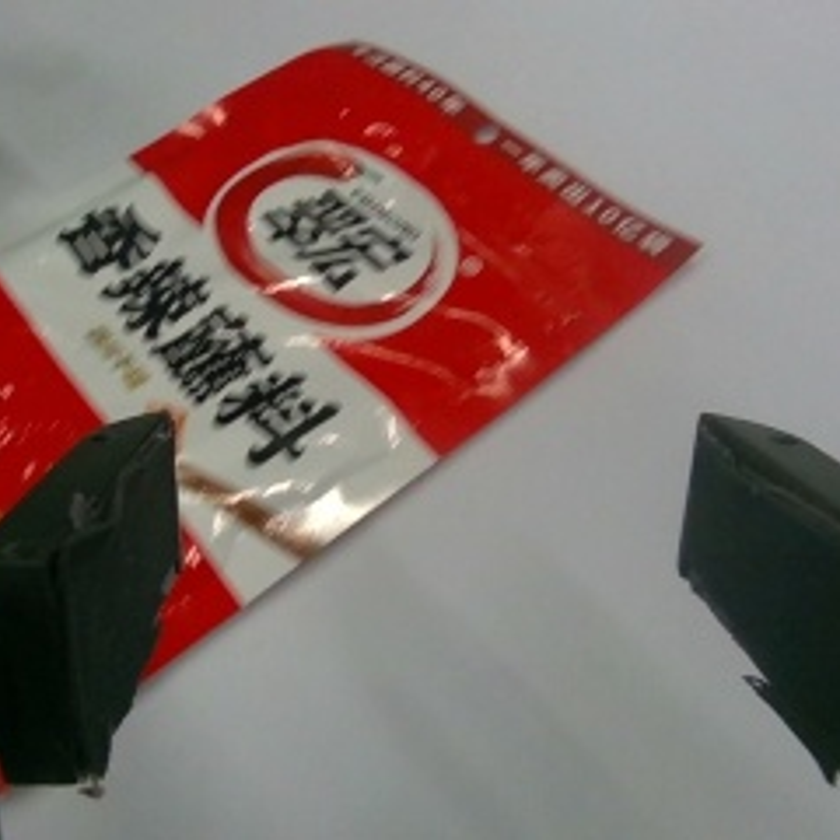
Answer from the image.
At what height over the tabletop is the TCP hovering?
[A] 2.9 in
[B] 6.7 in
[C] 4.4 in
[A] 2.9 in
